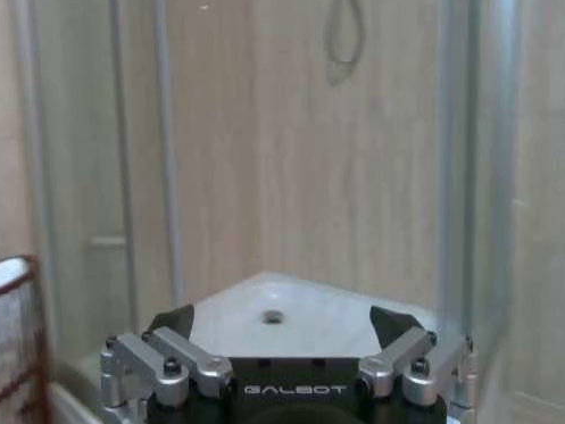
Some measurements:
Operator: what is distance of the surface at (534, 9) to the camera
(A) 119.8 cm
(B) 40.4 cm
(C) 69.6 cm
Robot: C
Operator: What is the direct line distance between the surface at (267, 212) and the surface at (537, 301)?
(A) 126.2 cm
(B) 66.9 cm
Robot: B
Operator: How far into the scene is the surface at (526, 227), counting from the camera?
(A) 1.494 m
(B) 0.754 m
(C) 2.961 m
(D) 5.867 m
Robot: B
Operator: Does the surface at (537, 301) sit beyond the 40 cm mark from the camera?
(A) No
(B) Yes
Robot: B
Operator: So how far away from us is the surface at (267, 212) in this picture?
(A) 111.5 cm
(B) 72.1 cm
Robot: A
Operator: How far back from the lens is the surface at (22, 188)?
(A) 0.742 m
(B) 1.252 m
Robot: A
